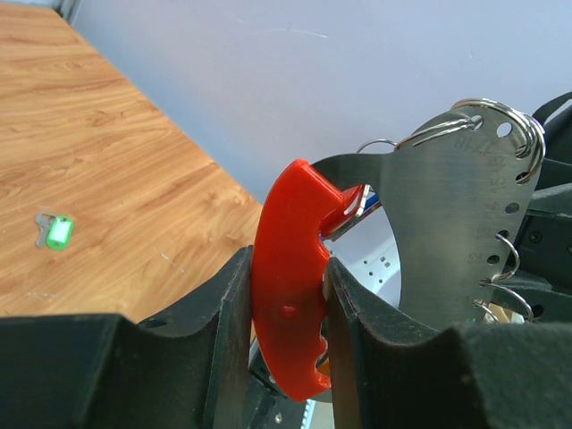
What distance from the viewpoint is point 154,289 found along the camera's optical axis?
46.4 centimetres

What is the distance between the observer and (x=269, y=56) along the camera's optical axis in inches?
27.27

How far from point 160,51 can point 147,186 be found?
0.35 meters

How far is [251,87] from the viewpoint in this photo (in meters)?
0.73

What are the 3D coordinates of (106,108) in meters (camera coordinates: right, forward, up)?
(-0.334, 0.626, 0.197)

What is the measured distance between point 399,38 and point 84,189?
579mm

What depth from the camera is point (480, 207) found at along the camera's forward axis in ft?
0.39

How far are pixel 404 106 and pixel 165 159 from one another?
1.521ft

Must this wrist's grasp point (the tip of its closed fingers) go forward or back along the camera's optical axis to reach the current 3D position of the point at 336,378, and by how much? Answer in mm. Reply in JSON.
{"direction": "back", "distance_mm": 39}

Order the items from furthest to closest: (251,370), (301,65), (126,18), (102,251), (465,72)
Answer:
(126,18), (301,65), (465,72), (251,370), (102,251)

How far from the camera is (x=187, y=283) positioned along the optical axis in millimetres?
505

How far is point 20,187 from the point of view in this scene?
1.399ft

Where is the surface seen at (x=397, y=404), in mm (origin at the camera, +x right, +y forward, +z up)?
(17, 56, -30)

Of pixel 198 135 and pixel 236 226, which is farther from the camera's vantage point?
pixel 198 135

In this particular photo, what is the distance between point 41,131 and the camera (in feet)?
1.64

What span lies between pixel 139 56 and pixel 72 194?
0.43 m

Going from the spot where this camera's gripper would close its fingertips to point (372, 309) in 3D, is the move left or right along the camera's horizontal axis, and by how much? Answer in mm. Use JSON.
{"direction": "right", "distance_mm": 21}

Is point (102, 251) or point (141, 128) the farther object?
point (141, 128)

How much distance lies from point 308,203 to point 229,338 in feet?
0.16

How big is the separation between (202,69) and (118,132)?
23.9cm

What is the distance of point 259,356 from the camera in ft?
1.65

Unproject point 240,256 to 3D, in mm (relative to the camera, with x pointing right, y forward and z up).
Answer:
(-19, 133, -15)

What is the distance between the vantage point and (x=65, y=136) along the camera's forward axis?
52.5 centimetres

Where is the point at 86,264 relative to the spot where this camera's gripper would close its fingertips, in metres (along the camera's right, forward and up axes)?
(-0.249, 0.272, -0.039)

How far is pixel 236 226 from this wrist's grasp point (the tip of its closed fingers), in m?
0.53

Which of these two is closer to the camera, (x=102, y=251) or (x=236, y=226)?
(x=102, y=251)

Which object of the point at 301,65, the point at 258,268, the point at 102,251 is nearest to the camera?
the point at 258,268
